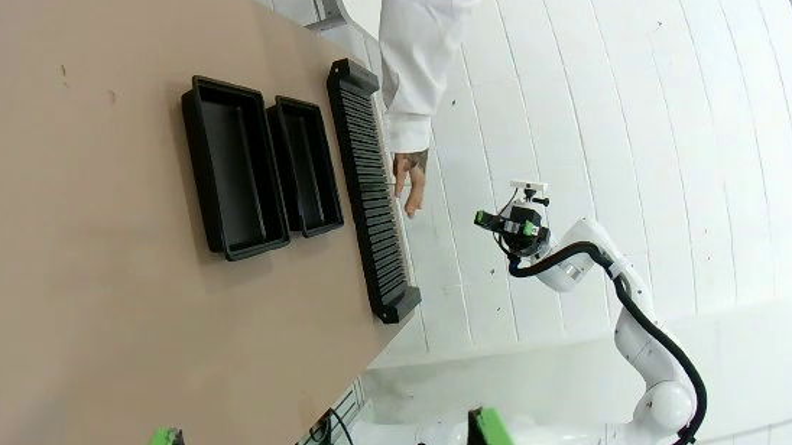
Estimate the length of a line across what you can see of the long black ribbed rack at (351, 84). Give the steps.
Real size ≈ 47.1 cm
Edge pixels: (347, 60), (399, 320)
Apparent size = √((399 − 347)² + (320 − 60)²) = 265 px
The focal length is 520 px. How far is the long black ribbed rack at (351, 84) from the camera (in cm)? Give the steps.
Depth = focal length × real size / apparent size = 520 × 47.1 / 265 = 92.4 cm
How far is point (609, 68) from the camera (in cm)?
169.0
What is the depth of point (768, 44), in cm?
141.1
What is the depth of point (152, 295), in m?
0.430
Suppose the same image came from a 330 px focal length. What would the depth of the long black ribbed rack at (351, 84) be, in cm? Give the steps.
Depth = focal length × real size / apparent size = 330 × 47.1 / 265 = 58.7 cm
